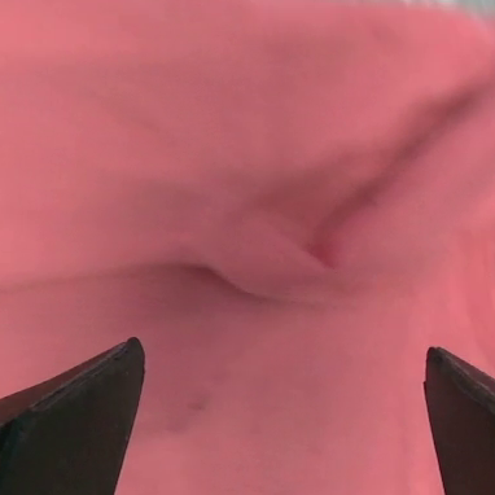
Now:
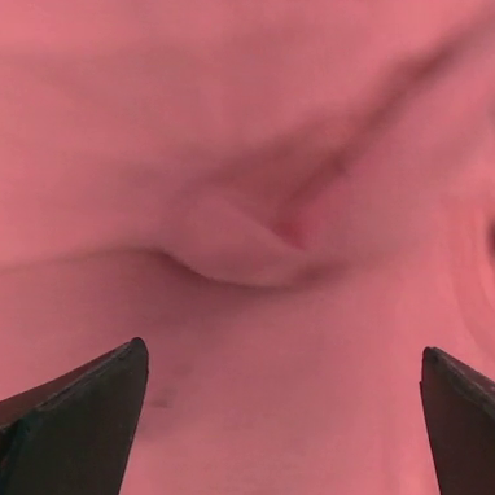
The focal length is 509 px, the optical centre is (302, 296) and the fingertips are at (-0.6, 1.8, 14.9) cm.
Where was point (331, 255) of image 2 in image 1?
[357, 274]
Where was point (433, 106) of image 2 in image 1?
[453, 147]
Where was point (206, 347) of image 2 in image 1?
[238, 355]
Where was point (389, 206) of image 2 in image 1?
[410, 232]
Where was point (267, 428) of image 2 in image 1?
[292, 431]
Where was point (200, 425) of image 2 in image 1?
[232, 428]
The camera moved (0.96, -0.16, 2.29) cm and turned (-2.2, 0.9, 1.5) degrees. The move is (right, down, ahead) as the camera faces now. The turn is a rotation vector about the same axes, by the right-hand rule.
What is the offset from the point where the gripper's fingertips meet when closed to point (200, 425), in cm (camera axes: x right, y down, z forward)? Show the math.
In image 1: (232, 428)
Lens distortion: small
With the camera's turn undone = (232, 428) rotated by (2.2, -0.9, -1.5) degrees = (228, 409)
Parallax in x = 228 - 200 = 28 px
Pixels from centre = 228 - 302 = -74 px
Depth = (focal length * move right - pixels from centre * move ahead) / parallax = (509 * 0.96 - (-74) * 2.29) / 28 = (488.64 - (-169.46)) / 28 = 658.1 / 28 = 23.5 cm
Right of the camera = (x - centre x) * depth / focal length = (200 - 302) * 23.5 / 509 = -4.7 cm
Down from the camera = (y - centre y) * depth / focal length = (425 - 296) * 23.5 / 509 = 6.0 cm
From the fingertips = (right, down, depth) - fingertips = (-4.7, 6.0, 23.5) - (-0.6, 1.8, 14.9) = (-4.1, 4.2, 8.6) cm
Is that point where the fingertips would close? no
